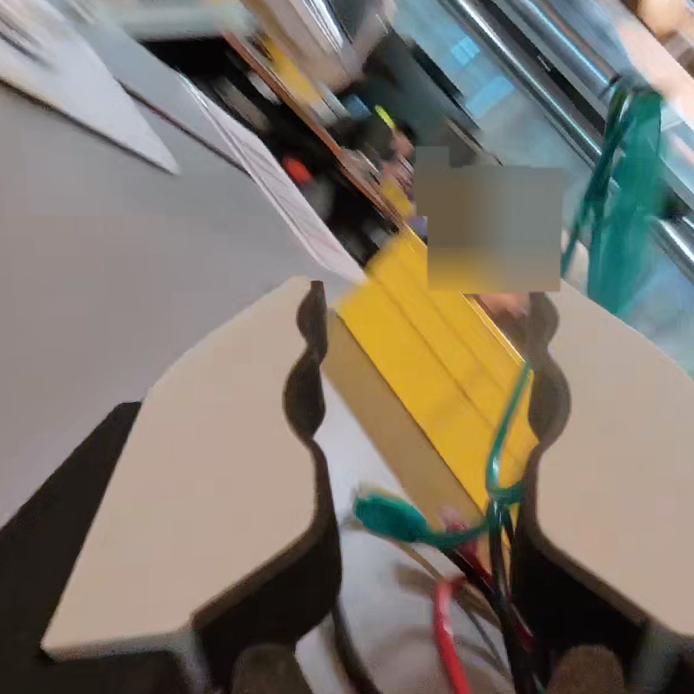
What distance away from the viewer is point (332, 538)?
76mm

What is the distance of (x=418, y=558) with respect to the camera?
340 mm

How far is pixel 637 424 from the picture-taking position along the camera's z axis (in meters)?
0.08

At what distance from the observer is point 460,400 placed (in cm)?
52.7

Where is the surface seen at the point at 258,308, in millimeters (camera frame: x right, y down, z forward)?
(-15, -7, 117)

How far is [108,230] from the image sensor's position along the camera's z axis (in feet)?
1.04

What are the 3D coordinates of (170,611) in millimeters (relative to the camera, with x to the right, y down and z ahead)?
(-17, 27, 69)

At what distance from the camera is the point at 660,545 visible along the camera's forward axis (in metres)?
0.07

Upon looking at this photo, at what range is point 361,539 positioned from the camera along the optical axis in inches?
12.00

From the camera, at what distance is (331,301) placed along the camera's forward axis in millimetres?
616

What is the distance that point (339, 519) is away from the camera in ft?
0.99
